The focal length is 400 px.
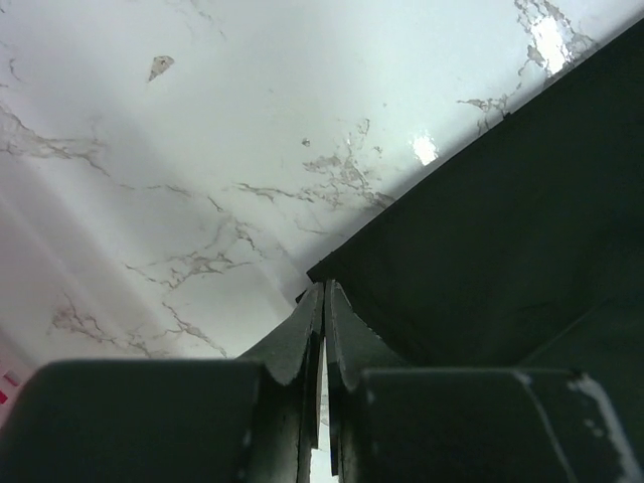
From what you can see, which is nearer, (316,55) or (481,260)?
(316,55)

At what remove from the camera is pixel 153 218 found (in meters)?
0.163

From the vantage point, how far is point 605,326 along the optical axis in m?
0.193

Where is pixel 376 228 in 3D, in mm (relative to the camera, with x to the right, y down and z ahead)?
(22, -6, 176)

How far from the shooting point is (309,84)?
0.158 metres

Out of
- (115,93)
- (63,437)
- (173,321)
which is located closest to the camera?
(63,437)

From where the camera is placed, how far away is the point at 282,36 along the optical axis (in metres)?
0.153

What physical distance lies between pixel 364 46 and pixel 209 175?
8.2 centimetres

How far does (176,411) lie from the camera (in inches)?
1.26

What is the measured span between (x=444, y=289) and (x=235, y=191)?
10.3 centimetres

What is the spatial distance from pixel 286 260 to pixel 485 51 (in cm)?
12.3

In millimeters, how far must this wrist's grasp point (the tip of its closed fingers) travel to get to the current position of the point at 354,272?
32

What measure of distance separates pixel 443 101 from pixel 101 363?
0.166 metres

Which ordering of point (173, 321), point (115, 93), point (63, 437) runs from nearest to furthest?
point (63, 437) < point (115, 93) < point (173, 321)

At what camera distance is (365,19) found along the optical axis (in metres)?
0.155

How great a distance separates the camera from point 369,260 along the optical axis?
0.178 metres

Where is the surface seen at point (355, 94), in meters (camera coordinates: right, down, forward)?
(0.011, -0.061, 0.162)

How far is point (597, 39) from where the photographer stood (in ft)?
0.560

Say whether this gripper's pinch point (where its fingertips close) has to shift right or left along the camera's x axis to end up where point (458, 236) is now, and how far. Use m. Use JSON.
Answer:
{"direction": "right", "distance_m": 0.061}

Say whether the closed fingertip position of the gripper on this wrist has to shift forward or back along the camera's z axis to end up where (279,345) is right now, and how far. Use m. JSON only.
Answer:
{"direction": "back", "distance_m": 0.060}

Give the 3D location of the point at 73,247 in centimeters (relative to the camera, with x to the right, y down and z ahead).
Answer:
(-10.5, 0.2, 16.1)

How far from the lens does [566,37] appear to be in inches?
6.64

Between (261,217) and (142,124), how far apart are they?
59 mm

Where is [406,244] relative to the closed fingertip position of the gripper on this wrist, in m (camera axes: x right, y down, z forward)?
(0.037, -0.018, 0.028)

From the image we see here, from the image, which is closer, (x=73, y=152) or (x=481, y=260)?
(x=73, y=152)

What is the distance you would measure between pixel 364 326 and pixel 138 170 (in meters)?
0.113
